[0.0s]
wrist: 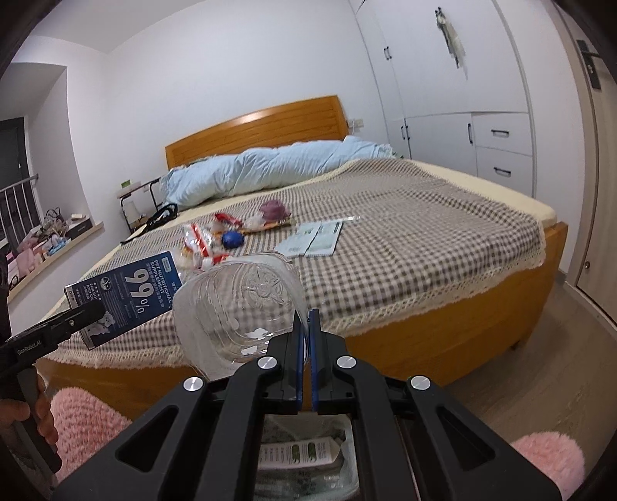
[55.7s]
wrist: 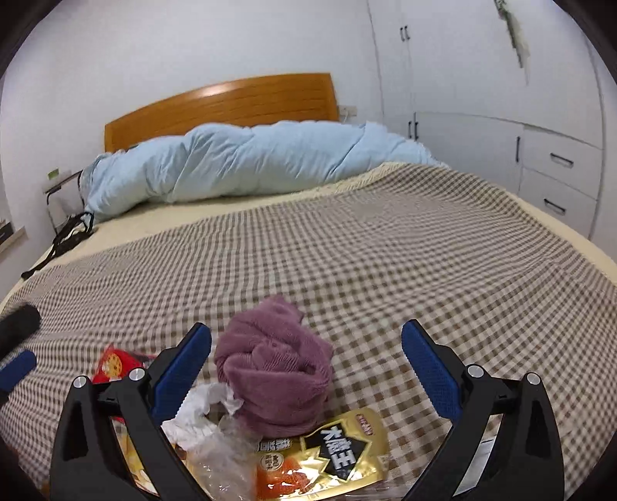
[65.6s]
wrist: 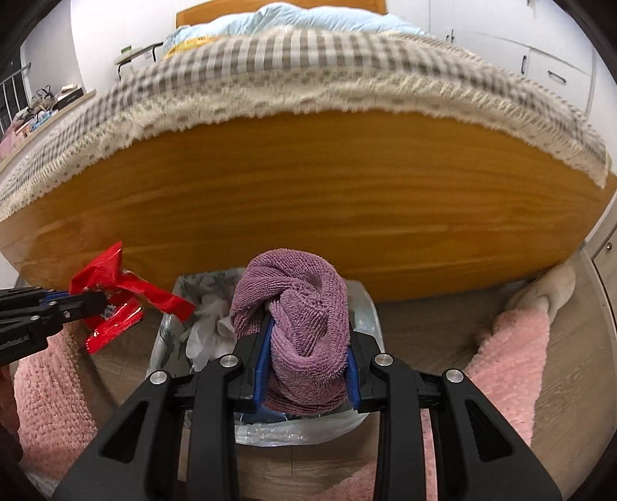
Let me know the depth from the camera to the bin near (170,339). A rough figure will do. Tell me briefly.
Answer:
The scene depth at the bin near (170,339) is 27 centimeters.
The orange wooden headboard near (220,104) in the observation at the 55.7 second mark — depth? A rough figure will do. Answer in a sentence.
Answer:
The z-distance from the camera to the orange wooden headboard near (220,104) in the observation at the 55.7 second mark is 129 centimeters.
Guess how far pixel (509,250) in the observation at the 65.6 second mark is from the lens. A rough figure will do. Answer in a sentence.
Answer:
The distance between the camera and pixel (509,250) in the observation at the 65.6 second mark comes out to 29 centimeters.
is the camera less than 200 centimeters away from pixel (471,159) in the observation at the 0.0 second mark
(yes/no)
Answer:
Yes
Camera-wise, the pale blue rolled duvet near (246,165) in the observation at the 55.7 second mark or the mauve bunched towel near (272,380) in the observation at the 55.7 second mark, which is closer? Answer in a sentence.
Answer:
In the depth comparison of the pale blue rolled duvet near (246,165) in the observation at the 55.7 second mark and the mauve bunched towel near (272,380) in the observation at the 55.7 second mark, the closer one is the mauve bunched towel.
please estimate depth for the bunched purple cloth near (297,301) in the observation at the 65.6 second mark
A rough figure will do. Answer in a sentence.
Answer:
The distance between the lens and the bunched purple cloth near (297,301) in the observation at the 65.6 second mark is 10 centimeters.
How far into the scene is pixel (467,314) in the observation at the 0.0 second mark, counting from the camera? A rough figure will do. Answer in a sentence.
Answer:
Pixel (467,314) in the observation at the 0.0 second mark appears at a camera distance of 33 centimeters.
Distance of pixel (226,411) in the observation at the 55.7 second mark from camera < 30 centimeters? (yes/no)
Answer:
Yes
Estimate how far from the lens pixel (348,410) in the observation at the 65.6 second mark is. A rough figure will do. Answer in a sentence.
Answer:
Relative to the camera, pixel (348,410) in the observation at the 65.6 second mark sits at a depth of 20 centimeters.
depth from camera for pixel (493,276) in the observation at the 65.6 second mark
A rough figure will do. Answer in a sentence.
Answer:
The camera is separated from pixel (493,276) in the observation at the 65.6 second mark by 36 centimeters.
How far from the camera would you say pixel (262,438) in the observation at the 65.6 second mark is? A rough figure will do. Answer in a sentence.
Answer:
The depth of pixel (262,438) in the observation at the 65.6 second mark is 19 centimeters.
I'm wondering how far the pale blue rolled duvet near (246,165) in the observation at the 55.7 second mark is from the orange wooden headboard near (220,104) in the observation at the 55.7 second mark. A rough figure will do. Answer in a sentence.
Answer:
The direct distance between the orange wooden headboard near (220,104) in the observation at the 55.7 second mark and the pale blue rolled duvet near (246,165) in the observation at the 55.7 second mark works out to 118 centimeters.
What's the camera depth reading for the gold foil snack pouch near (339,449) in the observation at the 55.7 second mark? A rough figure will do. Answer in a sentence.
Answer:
From the lens, the gold foil snack pouch near (339,449) in the observation at the 55.7 second mark is about 10 centimeters away.
